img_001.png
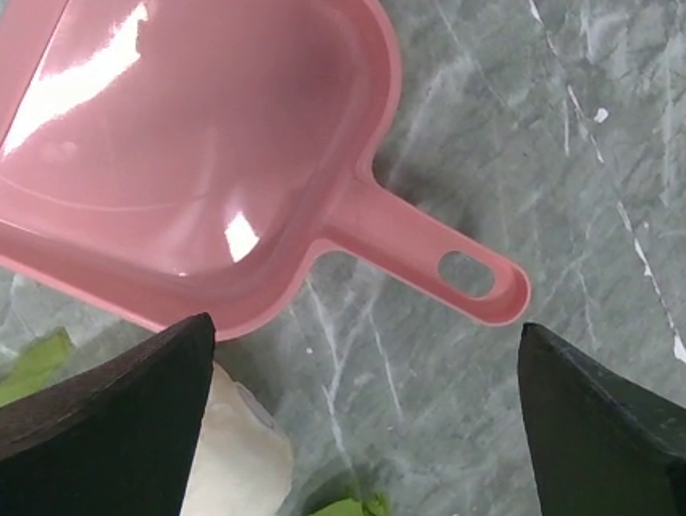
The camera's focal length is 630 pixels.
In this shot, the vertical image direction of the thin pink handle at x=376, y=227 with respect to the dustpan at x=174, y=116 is down.
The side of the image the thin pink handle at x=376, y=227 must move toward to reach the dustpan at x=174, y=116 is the left.
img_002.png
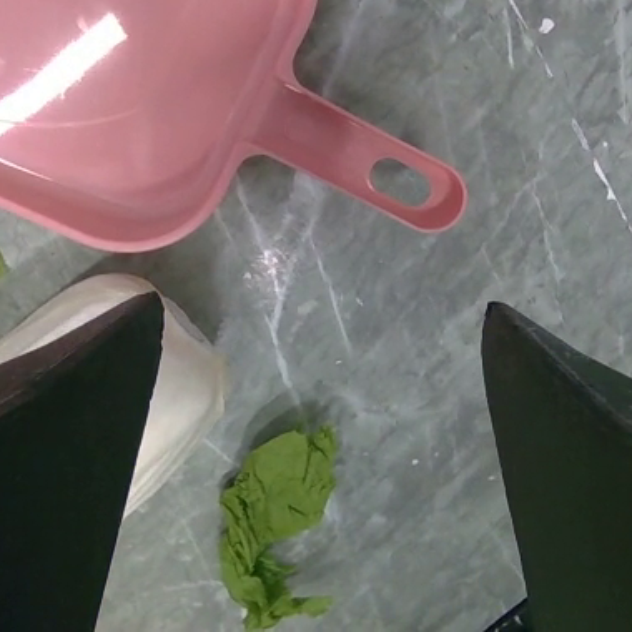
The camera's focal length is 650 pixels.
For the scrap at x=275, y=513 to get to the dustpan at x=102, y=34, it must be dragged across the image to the left.
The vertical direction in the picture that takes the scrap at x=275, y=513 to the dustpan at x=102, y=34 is up.
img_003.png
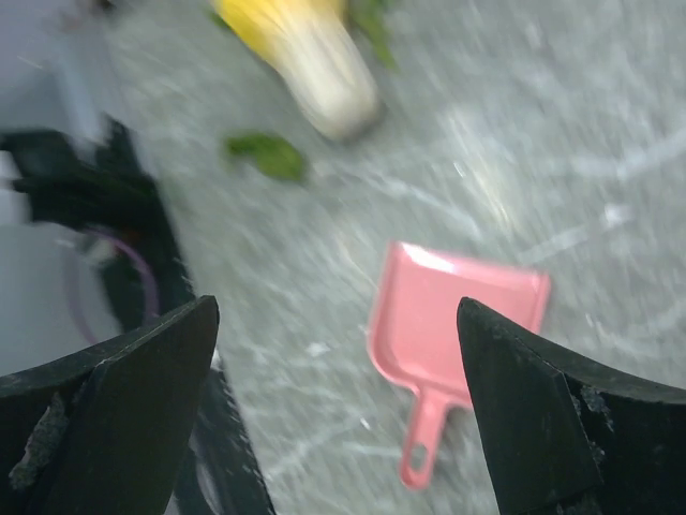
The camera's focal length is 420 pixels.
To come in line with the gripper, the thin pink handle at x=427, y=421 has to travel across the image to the left.
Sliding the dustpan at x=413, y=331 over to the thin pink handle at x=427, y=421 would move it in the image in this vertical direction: down.
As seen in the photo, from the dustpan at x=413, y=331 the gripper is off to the left.
